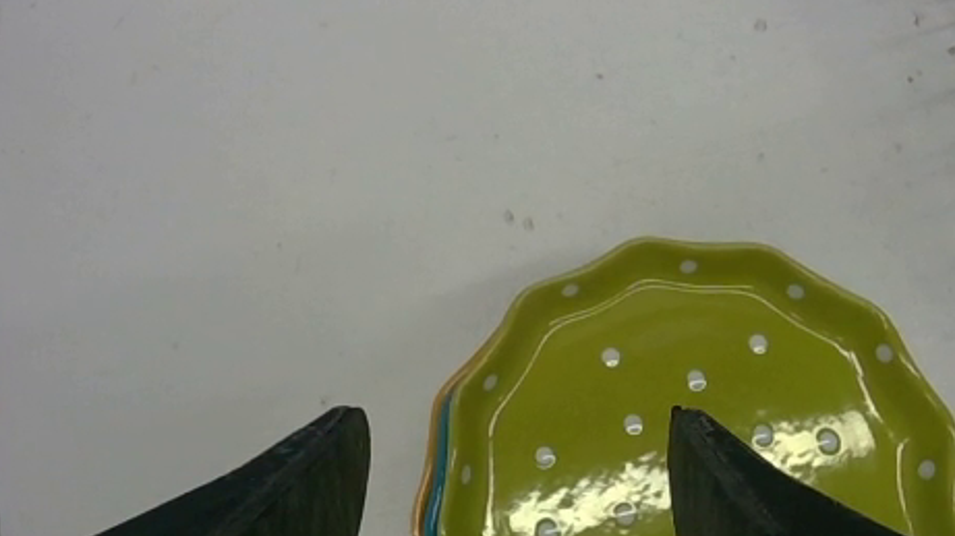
1. Which direction and how far sideways to align the fingertips with the yellow-green plate seen at (556, 532) (centimeters)?
right: 1 cm
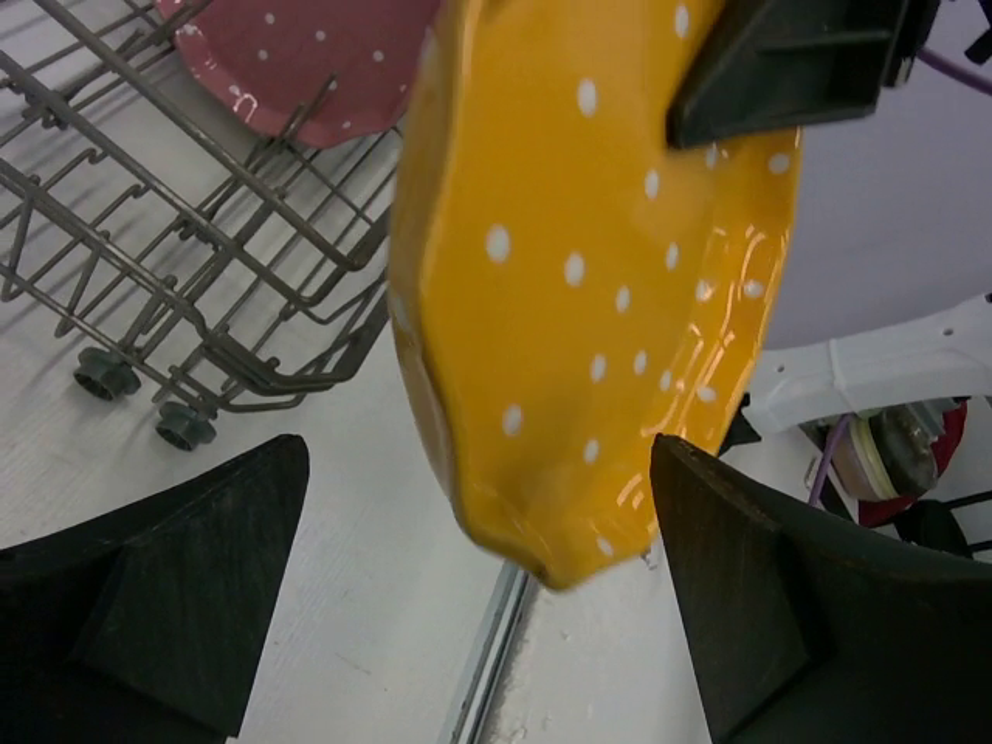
2. Which direction and how far sideways to align the fingertips with the pink plate seen at (267, 55) (centimeters)?
left: 16 cm
